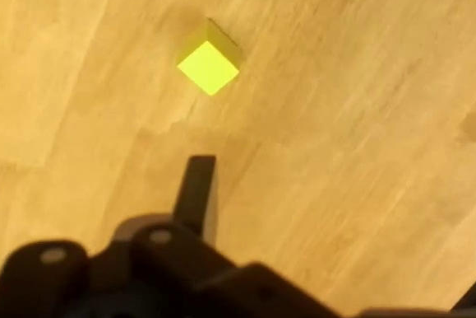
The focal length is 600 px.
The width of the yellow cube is 3.9 centimetres.
